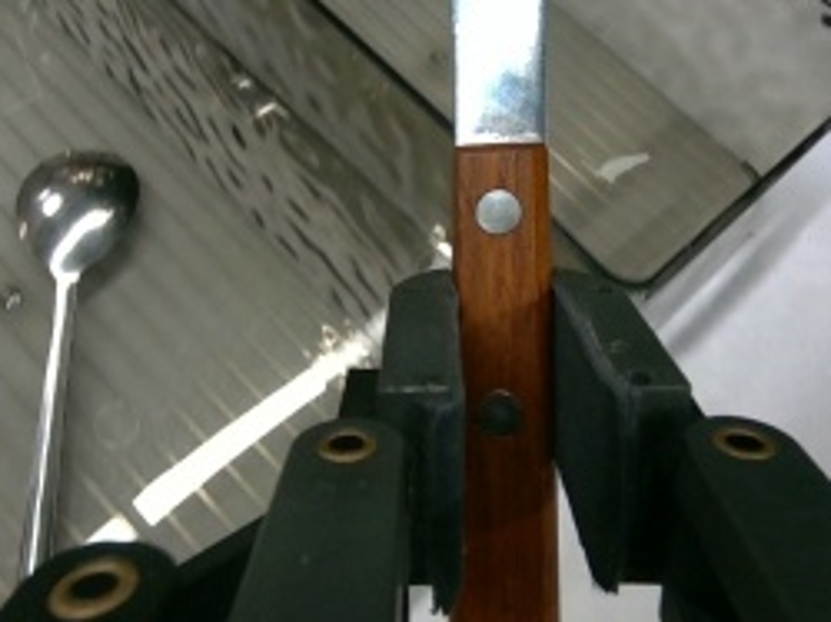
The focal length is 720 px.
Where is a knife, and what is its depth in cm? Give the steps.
Position in the image: (506, 603)
Endpoints: (457, 279), (550, 279)
Size in pixels = 550 - 457 = 93 px
Real size ≈ 1.1 cm
Depth = focal length * real size / size in pixels = 720 * 1.1 / 93 = 8.5 cm
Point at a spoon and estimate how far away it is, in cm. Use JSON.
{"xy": [78, 197], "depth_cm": 23.5}
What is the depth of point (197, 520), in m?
0.20
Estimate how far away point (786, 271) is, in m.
0.29
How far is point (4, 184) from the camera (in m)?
0.24
